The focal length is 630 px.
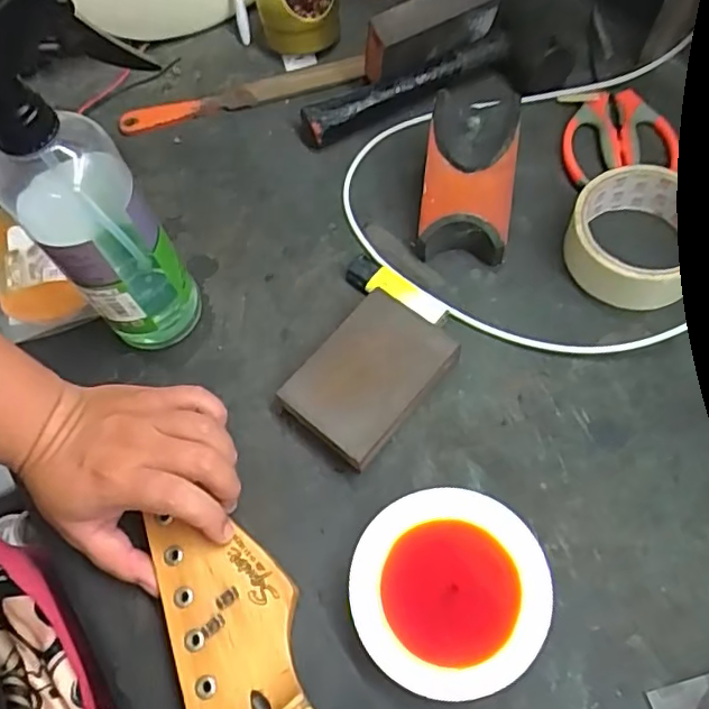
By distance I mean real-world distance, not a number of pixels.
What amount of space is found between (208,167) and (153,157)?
0.05 m

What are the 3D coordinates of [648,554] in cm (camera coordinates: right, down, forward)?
(16.7, 11.4, 35.8)

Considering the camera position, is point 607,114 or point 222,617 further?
point 607,114

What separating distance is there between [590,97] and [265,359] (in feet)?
1.05

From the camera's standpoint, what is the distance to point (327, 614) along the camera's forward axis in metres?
0.36

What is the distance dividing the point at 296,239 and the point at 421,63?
0.568 ft

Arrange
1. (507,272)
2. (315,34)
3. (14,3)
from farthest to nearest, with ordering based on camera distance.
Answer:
(315,34) → (507,272) → (14,3)

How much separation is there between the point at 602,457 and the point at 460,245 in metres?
0.17

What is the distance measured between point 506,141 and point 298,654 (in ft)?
1.12

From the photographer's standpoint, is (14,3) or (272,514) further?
(272,514)

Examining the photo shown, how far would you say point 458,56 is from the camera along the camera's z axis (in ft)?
1.62

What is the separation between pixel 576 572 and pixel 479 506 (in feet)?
0.22

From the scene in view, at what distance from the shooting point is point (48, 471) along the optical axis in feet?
1.17

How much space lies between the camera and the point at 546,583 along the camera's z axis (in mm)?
336

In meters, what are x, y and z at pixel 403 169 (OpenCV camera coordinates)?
(0.038, -0.144, 0.492)

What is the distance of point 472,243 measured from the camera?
0.44 metres

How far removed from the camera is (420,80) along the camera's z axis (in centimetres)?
49.6

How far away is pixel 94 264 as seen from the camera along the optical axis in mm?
347

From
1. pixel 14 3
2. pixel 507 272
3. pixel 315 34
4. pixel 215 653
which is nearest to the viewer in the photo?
pixel 14 3

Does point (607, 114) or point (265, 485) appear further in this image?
point (607, 114)

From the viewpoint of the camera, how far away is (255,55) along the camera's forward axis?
0.56m

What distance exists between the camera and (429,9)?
1.482 ft

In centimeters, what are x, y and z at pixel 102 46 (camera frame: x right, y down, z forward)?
(-11.6, -14.1, 28.9)
